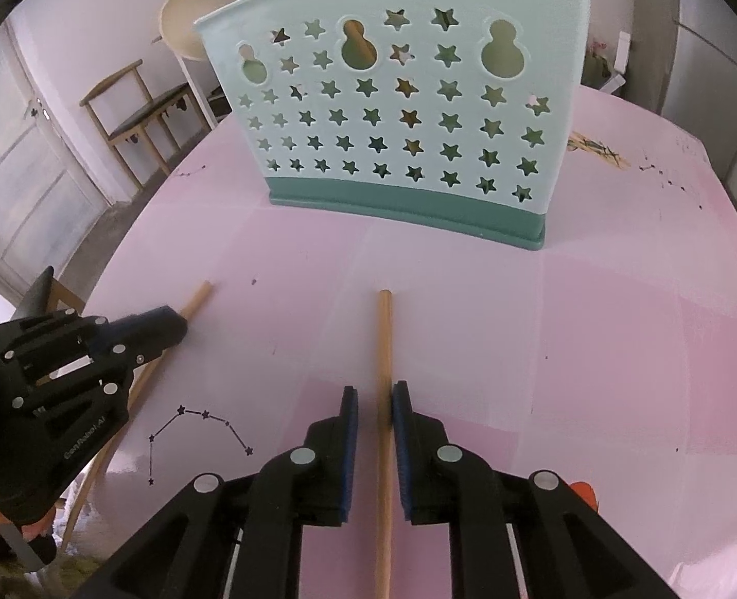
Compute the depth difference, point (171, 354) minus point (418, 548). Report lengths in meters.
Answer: around 0.068 meters
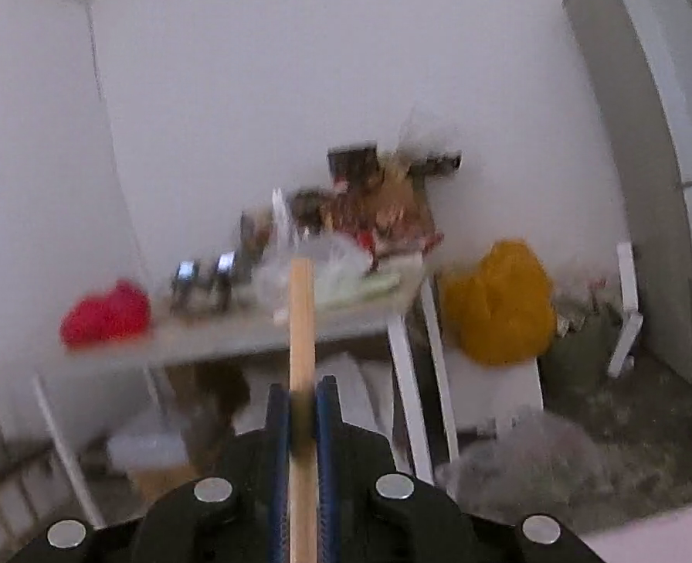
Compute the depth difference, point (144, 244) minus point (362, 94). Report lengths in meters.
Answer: around 0.429 meters
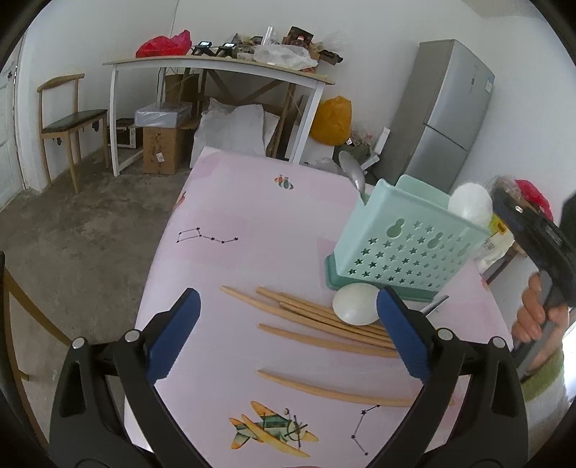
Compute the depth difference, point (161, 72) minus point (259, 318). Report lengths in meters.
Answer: around 0.934 meters
